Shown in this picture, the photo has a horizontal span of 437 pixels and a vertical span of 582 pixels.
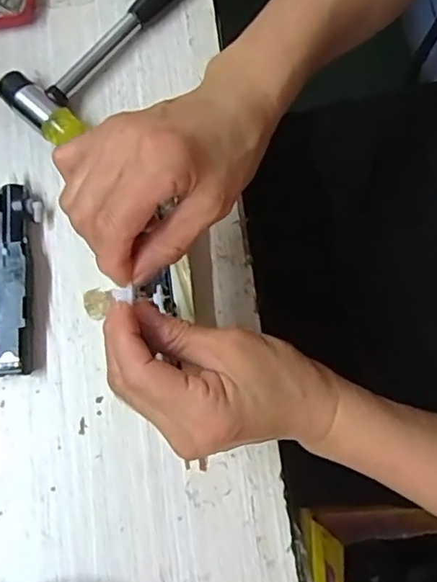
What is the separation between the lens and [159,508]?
0.34m

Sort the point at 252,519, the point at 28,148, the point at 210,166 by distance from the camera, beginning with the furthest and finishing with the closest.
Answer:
the point at 28,148 → the point at 252,519 → the point at 210,166

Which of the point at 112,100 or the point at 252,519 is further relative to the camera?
the point at 112,100

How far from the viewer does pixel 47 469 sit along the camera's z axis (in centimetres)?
35.2

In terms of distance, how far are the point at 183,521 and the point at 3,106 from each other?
0.29 meters

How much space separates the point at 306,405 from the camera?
0.878 ft

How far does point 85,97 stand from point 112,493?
257 mm

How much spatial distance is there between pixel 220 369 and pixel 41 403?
153 millimetres

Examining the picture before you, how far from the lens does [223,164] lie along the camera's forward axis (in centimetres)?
25.7

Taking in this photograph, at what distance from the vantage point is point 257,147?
0.876 ft

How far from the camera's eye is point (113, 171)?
0.25 metres

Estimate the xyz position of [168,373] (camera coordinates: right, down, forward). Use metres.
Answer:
(-0.022, 0.035, 0.248)

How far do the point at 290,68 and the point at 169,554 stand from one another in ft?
0.92

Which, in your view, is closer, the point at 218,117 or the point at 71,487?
the point at 218,117

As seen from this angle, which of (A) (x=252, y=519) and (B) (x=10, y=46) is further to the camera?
(B) (x=10, y=46)

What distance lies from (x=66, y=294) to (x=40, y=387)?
2.38 inches

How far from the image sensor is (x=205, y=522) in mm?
342

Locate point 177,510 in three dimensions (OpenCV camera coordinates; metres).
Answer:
(-0.024, 0.130, 0.344)

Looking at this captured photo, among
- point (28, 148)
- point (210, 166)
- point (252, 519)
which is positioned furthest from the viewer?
point (28, 148)

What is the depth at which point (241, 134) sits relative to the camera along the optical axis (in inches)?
10.25

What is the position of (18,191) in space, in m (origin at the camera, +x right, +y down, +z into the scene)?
(-0.129, -0.065, 0.367)

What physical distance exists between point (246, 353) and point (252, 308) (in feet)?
0.33

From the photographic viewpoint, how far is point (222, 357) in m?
0.26
